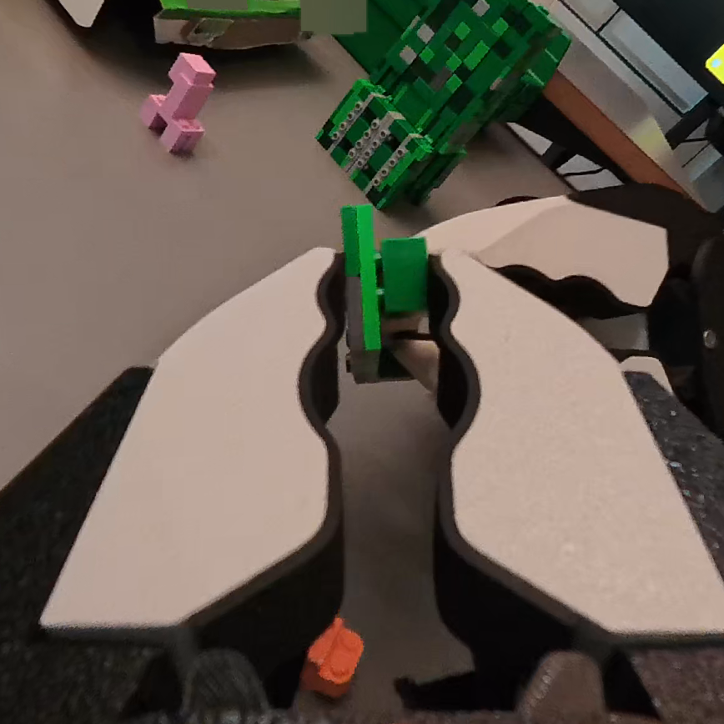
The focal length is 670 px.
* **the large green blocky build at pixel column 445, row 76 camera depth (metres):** 0.384
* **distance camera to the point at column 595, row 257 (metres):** 0.181
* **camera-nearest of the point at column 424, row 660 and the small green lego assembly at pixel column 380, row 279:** small green lego assembly at pixel column 380, row 279
